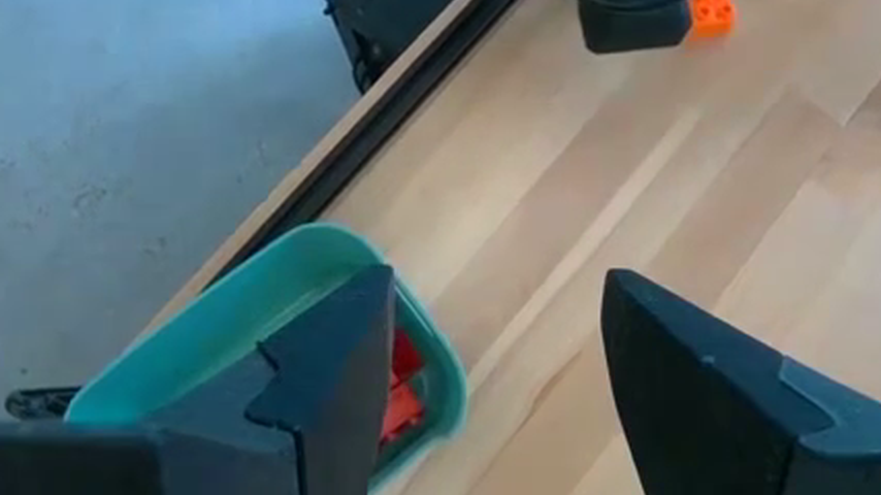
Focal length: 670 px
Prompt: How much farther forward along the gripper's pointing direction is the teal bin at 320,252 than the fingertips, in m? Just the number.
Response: 0.272

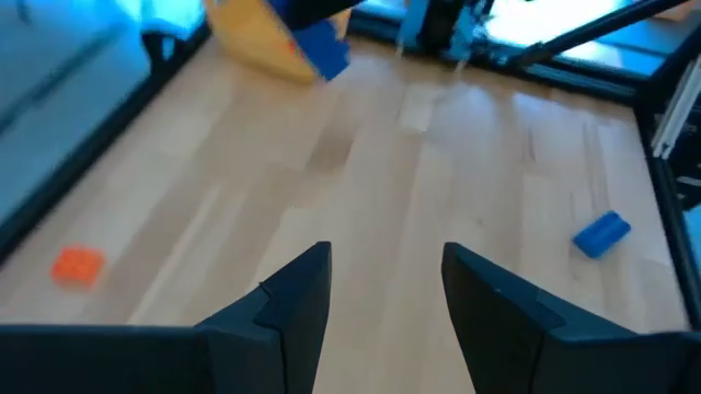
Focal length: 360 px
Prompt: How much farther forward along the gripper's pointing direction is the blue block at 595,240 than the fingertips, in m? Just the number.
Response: 0.285

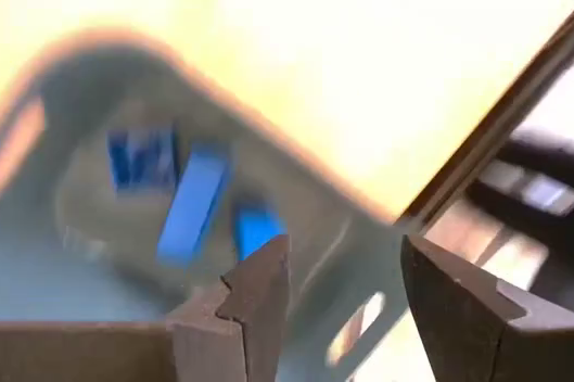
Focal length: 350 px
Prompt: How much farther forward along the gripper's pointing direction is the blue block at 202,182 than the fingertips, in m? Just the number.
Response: 0.091

